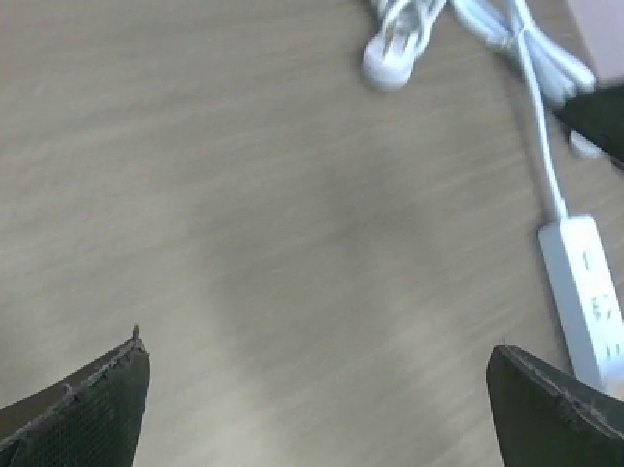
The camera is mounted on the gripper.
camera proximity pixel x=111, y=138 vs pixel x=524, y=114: Pixel x=111, y=138.
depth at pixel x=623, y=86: 22.0 cm.
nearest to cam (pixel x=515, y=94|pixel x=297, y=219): Pixel x=297, y=219.
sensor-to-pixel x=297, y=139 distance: 41.2 cm.
